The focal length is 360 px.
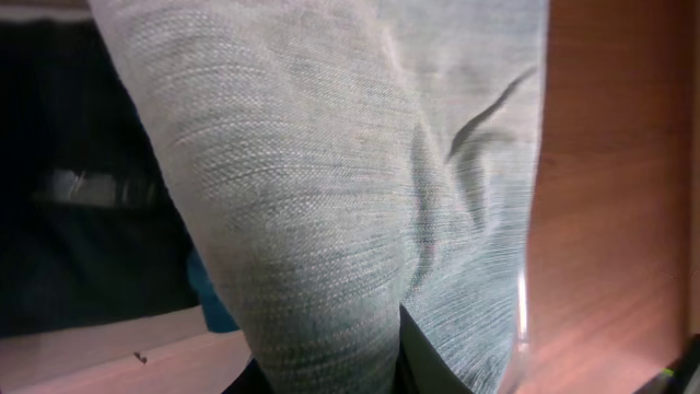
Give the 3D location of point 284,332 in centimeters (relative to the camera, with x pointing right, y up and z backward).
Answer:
(-1.3, -2.6, -7.0)

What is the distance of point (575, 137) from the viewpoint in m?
0.421

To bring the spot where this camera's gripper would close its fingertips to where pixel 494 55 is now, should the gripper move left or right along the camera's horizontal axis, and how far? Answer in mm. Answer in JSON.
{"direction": "right", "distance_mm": 134}

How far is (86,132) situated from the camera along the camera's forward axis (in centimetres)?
16.9

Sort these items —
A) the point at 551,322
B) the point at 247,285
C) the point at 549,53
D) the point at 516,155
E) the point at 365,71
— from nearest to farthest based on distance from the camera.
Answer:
the point at 247,285
the point at 365,71
the point at 516,155
the point at 549,53
the point at 551,322

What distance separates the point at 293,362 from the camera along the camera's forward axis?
0.069m

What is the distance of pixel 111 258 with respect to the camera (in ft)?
0.583

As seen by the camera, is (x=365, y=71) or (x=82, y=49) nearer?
(x=82, y=49)

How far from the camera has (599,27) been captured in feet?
1.406

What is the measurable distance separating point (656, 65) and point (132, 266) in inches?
26.24

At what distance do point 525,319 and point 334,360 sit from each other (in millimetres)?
402

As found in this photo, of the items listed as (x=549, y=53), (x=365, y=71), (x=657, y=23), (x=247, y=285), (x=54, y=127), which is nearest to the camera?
(x=247, y=285)

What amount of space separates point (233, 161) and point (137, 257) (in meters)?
0.136

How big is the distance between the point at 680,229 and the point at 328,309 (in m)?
0.734

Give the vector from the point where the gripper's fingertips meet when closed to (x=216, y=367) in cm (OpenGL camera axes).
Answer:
(-9.4, -8.5, -15.2)

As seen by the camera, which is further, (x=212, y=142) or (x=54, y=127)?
(x=54, y=127)

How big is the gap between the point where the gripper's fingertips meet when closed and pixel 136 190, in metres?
0.143

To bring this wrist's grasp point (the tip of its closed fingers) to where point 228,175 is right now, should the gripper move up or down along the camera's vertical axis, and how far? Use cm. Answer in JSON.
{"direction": "up", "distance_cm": 3.9}

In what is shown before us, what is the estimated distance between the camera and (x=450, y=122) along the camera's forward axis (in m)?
0.283

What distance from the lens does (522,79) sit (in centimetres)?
35.0

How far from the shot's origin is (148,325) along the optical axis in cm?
22.5

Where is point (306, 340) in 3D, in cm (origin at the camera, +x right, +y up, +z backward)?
(-0.9, -2.8, -7.0)

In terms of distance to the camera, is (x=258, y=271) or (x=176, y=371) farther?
(x=176, y=371)

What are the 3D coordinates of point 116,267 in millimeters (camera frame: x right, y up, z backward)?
(-120, -35, -179)

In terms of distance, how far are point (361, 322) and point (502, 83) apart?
1.059 feet

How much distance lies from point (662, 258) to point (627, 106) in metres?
0.257

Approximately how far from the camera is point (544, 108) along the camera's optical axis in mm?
390
